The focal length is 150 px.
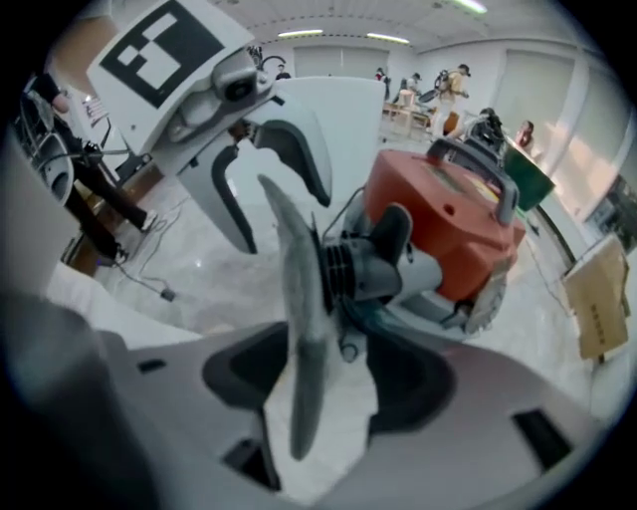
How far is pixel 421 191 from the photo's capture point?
10.5cm

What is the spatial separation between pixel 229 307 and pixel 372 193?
1.881 ft

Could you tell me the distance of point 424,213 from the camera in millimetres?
102

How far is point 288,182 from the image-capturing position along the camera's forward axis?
731mm

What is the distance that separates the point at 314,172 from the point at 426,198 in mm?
97

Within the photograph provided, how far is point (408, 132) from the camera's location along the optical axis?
6.713ft

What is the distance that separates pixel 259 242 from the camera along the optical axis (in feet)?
2.11

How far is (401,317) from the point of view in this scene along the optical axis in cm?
14.4

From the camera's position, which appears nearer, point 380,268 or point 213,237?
point 380,268

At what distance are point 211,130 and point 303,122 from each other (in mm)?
70

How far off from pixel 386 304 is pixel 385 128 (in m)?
3.11

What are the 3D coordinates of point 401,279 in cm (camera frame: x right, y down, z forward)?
(6.8, 2.5, 11.8)

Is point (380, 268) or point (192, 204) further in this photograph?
point (192, 204)

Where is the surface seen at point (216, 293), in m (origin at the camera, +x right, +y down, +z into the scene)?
(-0.415, 0.169, 0.503)

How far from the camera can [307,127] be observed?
0.10 m

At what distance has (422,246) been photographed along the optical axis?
0.11m

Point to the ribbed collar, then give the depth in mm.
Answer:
(337, 268), 121 mm

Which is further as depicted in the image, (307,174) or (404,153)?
(404,153)
